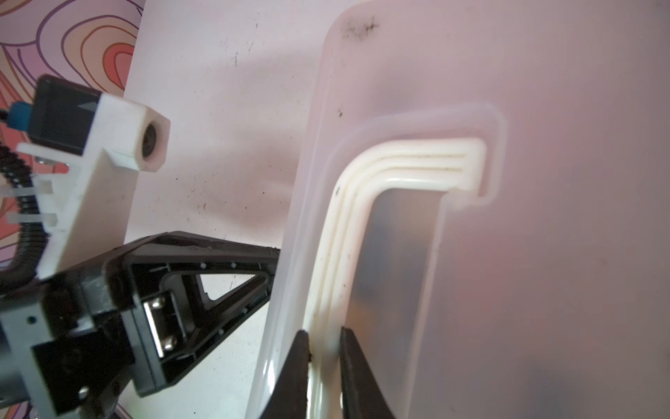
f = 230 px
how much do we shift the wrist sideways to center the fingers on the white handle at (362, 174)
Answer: 1.8 centimeters right
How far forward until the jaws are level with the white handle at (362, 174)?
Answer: 3.2 centimeters
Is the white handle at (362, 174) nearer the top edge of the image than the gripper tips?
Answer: yes
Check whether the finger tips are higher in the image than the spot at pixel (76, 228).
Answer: no
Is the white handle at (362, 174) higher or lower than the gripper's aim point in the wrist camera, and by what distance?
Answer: 5.5 centimeters up
